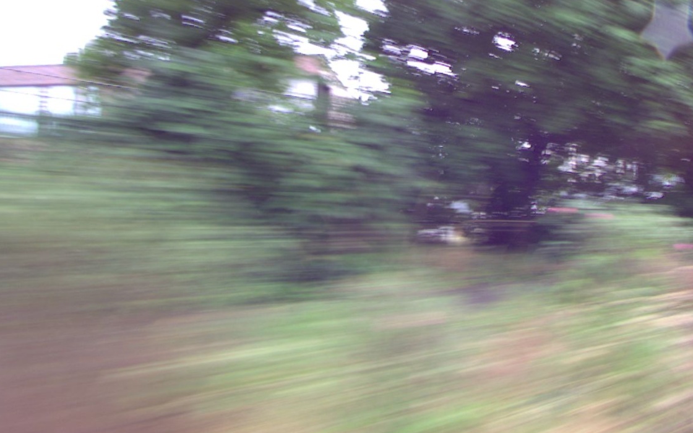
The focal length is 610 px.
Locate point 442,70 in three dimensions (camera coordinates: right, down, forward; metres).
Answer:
(1.59, -2.32, 9.97)

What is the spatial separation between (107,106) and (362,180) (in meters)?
2.70

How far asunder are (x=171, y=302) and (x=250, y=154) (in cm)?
176

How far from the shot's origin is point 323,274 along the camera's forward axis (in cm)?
711

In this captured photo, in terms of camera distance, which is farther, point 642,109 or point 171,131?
point 642,109

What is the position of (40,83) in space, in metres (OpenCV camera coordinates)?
(-2.86, -1.21, 6.13)

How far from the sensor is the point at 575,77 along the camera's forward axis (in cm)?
782

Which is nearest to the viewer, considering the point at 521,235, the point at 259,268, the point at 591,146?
the point at 259,268

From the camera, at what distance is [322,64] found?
687cm

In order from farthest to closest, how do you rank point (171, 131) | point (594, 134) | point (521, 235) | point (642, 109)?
point (594, 134) > point (521, 235) > point (642, 109) > point (171, 131)

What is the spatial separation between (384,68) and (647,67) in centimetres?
377

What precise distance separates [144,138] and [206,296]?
168 centimetres

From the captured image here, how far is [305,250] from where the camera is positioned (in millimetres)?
7104

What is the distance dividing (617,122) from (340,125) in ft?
11.4

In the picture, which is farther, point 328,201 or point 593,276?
point 328,201

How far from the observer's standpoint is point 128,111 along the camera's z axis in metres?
6.37

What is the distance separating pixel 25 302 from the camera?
19.1 ft

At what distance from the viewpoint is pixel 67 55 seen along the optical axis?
13.4 metres

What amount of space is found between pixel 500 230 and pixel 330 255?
6.68m

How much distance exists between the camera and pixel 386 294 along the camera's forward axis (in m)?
6.96

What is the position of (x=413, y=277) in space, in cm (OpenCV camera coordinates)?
(84, 73, 765)

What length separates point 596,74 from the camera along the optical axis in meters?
7.72

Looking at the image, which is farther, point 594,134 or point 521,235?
point 594,134
